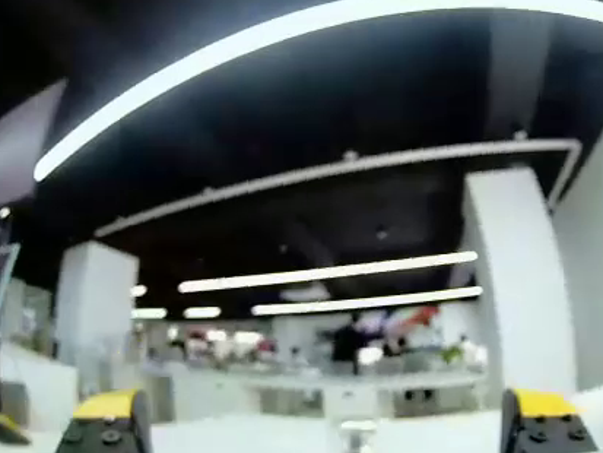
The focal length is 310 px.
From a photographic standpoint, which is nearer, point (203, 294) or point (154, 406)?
point (154, 406)

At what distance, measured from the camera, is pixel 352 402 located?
199.9 centimetres

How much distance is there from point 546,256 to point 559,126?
1.234m

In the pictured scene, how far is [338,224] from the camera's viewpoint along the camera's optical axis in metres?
3.818

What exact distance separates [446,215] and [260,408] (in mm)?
2990

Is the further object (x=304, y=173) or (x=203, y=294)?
(x=203, y=294)

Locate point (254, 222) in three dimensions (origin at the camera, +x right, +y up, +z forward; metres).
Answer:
(-0.587, 0.051, 3.890)

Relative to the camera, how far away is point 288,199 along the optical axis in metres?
3.436

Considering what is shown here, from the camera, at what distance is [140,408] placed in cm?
8.1

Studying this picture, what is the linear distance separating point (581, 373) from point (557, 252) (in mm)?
1702

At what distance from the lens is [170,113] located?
8.135ft

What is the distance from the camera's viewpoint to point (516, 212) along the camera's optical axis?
91.37 inches

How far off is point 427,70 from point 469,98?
0.458 m

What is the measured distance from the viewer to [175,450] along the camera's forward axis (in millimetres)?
488

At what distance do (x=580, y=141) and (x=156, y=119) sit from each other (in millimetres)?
4032

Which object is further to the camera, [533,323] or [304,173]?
[304,173]

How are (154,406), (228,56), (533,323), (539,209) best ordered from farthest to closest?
(154,406) > (539,209) > (533,323) > (228,56)

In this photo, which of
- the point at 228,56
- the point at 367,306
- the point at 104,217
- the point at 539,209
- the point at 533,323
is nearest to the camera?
the point at 228,56

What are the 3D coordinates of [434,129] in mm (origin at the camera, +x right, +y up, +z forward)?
(1141, 879, 2465)

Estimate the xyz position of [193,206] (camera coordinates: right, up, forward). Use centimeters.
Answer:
(-129.7, 25.4, 358.5)

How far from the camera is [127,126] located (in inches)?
101.02

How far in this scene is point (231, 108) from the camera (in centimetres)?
247.6

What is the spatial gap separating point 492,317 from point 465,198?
1282 mm
